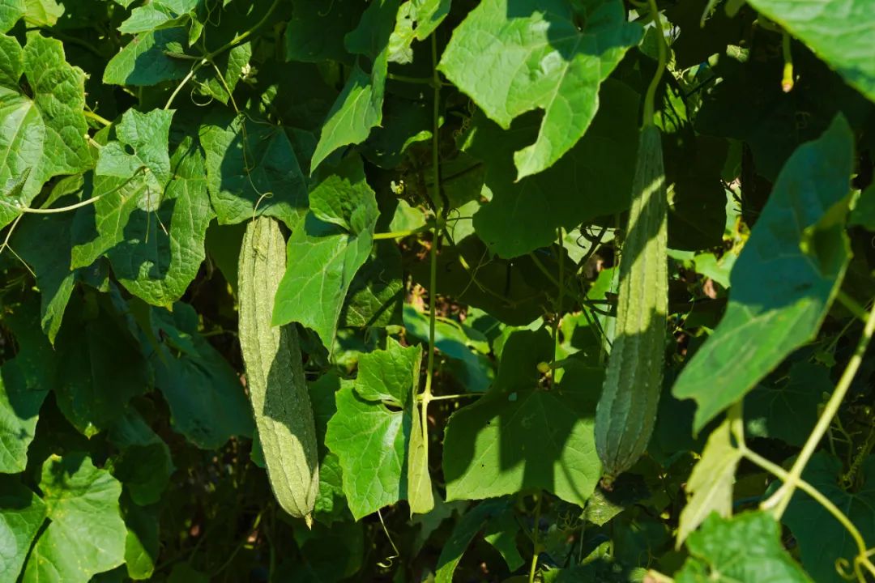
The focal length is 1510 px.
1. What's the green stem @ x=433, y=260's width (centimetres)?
0.7 centimeters
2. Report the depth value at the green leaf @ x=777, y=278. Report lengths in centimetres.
99.2 centimeters
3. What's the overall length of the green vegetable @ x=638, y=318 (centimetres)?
26.3 centimeters
